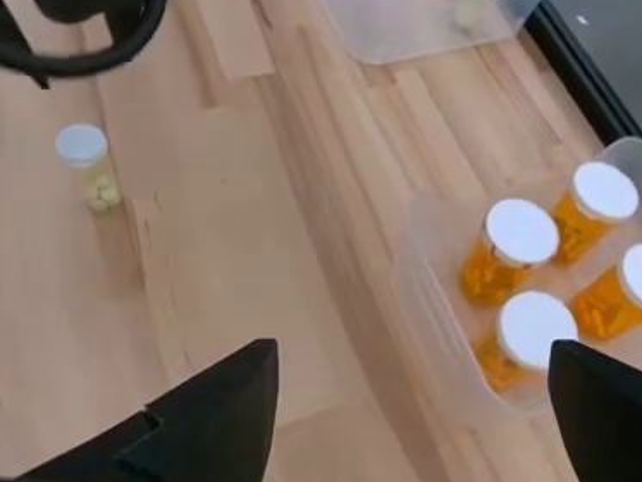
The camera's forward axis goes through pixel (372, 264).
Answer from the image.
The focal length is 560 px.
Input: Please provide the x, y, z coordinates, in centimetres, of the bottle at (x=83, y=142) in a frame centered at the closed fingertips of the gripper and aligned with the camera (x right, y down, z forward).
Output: (-17.4, -9.0, 20.9)
